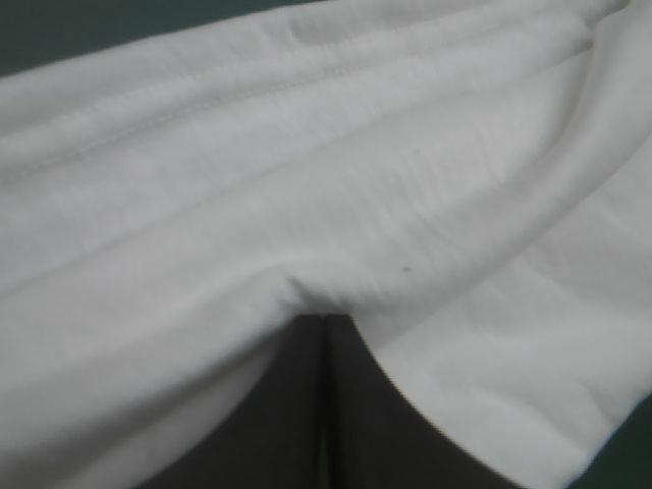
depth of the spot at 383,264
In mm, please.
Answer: 128
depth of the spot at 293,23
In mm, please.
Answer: 132
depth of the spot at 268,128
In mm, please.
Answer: 126
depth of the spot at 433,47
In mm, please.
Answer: 147
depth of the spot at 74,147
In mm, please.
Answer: 110
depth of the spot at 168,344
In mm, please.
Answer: 108
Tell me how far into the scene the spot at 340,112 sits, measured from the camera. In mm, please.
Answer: 133
